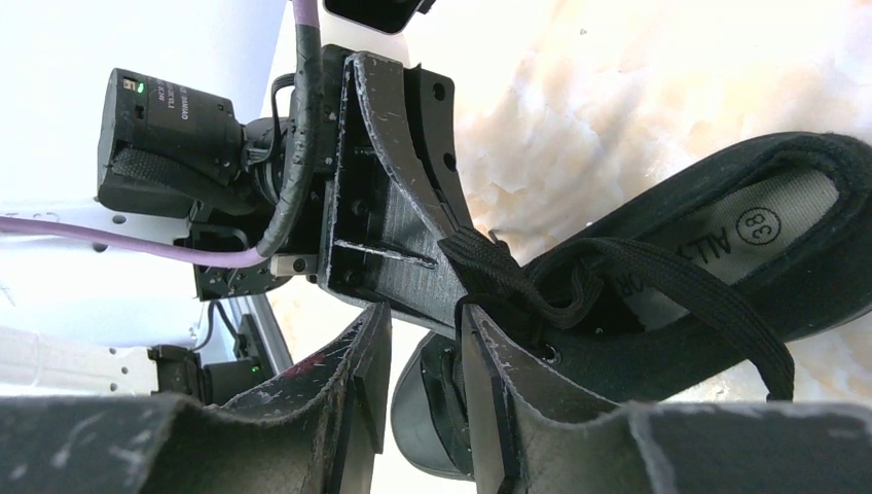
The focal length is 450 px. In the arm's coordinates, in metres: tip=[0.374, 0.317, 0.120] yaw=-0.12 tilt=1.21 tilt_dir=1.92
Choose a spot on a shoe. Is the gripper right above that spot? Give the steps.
Shoe: pixel (758, 239)
Going straight down, the gripper lands at: (455, 311)
Gap right in the picture ≈ 0.077 m
Gap up in the picture ≈ 0.024 m
Picture right, in the arm's axes = (cos(yaw), sin(yaw)) = (cos(-0.12), sin(-0.12)) = (0.993, -0.120)
Picture up, in the arm's axes = (-sin(yaw), cos(yaw)) = (0.120, 0.993)
Move = gap right × picture right + gap up × picture up = 0.077 × (0.993, -0.120) + 0.024 × (0.120, 0.993) = (0.079, 0.015) m
Target = tip + move = (0.374, 0.317) + (0.079, 0.015) = (0.453, 0.332) m
Length of the move = √(0.079² + 0.015²) = 0.080 m
Lined up (within 0.02 m)? 0.080 ≥ 0.02, so no
